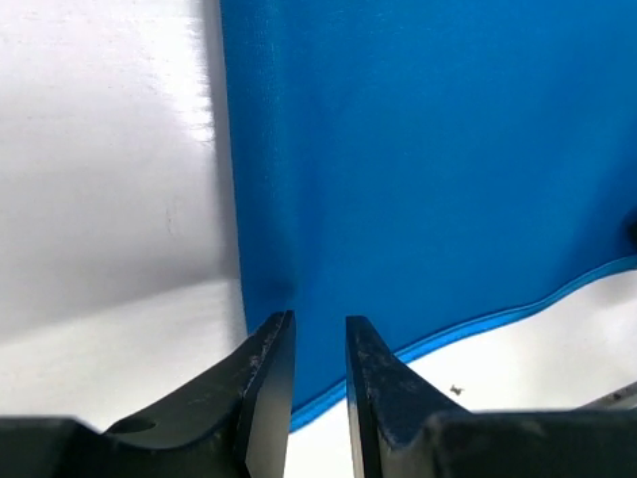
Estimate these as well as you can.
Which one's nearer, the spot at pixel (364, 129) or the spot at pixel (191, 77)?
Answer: the spot at pixel (191, 77)
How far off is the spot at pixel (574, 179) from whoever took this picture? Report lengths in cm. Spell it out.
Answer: twenty-two centimetres
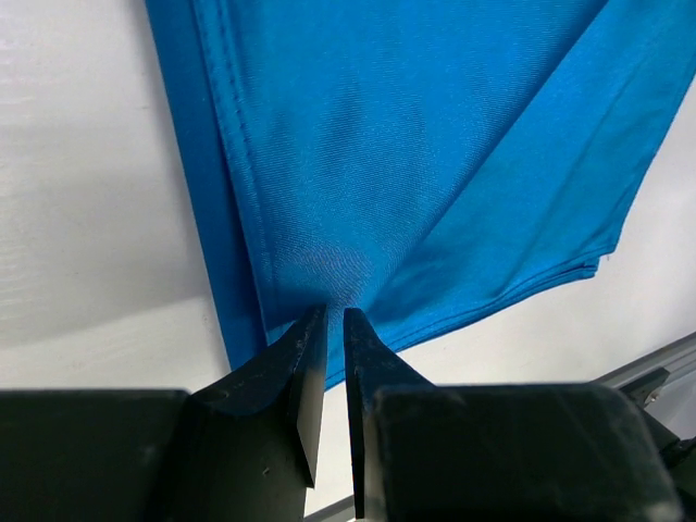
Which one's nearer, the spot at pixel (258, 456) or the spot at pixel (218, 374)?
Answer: the spot at pixel (258, 456)
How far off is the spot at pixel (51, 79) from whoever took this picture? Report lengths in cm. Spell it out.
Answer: ten centimetres
